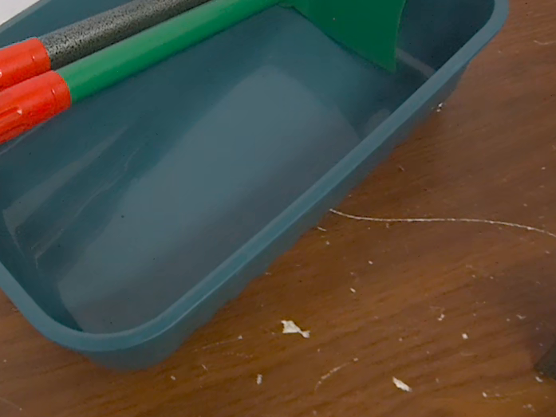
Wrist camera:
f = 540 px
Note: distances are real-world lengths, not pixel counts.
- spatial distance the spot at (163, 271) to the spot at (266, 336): 7.0cm
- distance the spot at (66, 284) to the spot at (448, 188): 24.7cm
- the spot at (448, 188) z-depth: 37.6cm
